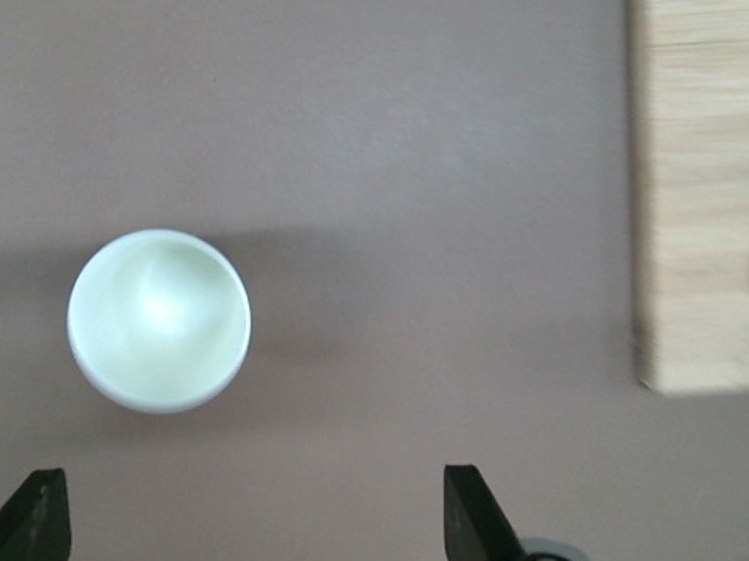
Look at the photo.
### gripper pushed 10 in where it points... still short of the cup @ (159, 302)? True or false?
false

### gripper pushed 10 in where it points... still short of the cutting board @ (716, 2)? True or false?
false

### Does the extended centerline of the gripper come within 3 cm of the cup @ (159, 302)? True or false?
false

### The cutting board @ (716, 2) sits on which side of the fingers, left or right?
Right, judging by the image.

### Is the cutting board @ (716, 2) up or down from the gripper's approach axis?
It's up in the gripper's frame.

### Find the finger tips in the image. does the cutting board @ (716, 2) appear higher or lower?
The cutting board @ (716, 2) is higher in the image.

